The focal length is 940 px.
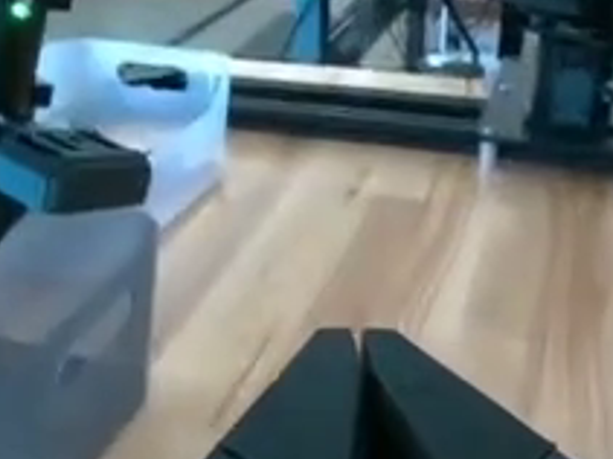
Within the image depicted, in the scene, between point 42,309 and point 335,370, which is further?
point 42,309

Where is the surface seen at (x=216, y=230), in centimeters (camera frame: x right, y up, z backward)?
(-5.6, -0.1, -58.1)

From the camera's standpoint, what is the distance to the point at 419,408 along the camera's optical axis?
84mm

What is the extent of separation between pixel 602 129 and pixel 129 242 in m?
0.40

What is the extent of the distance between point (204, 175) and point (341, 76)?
0.26m

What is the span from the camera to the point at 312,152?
705 millimetres

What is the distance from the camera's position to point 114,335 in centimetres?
38.0

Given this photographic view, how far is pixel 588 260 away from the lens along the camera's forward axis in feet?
1.81

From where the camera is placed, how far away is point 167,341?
1.545 feet

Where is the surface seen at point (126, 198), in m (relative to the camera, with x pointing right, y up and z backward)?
(-0.069, 0.012, -0.356)

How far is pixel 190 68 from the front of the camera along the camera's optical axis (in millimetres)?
646

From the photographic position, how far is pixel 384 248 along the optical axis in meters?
0.56

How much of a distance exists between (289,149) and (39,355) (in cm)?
40.0

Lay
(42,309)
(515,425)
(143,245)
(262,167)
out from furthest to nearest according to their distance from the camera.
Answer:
1. (262,167)
2. (42,309)
3. (143,245)
4. (515,425)

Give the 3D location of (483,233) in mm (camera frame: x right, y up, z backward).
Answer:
(109, -3, -584)

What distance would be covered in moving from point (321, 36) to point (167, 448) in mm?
1443

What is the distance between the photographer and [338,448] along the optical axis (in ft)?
0.25

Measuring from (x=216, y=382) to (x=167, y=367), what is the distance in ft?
0.09

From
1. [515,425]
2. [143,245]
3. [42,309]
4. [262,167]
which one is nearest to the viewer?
[515,425]

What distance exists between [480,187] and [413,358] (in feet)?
1.83

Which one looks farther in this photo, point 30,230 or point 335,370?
point 30,230

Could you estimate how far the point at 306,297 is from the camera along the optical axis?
0.51m
